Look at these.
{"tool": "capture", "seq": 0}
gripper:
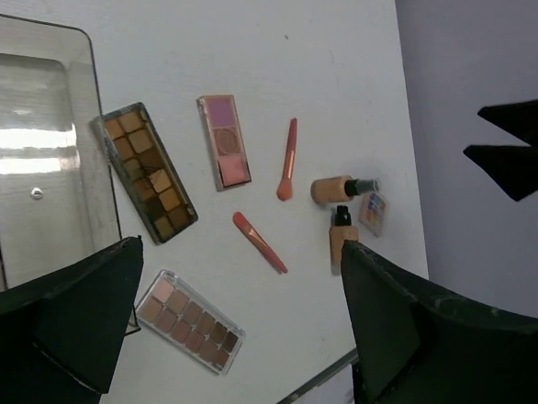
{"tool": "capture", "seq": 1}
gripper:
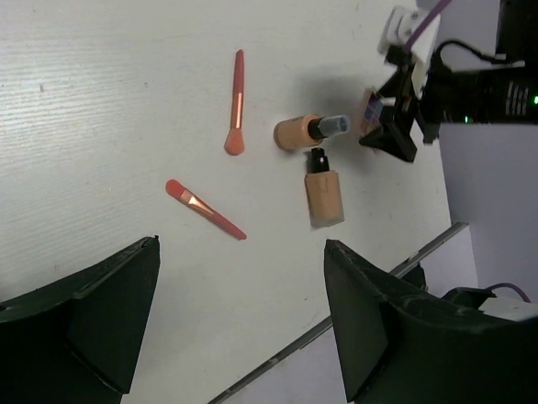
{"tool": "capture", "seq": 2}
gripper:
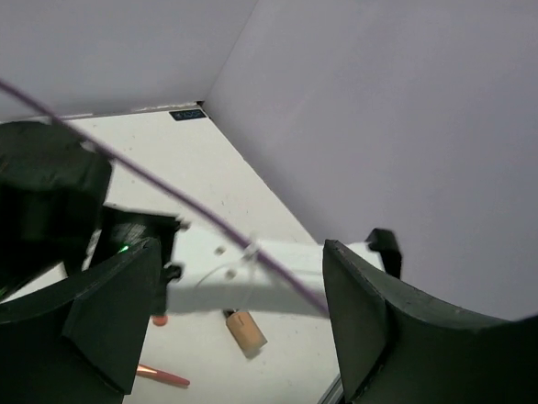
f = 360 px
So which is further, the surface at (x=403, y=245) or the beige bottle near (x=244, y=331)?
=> The surface at (x=403, y=245), it's more distant.
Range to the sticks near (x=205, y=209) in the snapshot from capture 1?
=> Roughly 0.379 meters.
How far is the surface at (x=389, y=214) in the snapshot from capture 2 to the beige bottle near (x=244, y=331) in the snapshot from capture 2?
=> Roughly 0.427 meters.
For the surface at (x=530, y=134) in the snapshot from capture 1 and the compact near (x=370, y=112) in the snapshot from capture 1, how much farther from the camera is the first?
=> The surface at (x=530, y=134) in the snapshot from capture 1 is farther by 0.091 meters.
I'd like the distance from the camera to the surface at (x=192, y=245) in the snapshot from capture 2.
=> Looks like 0.288 meters.
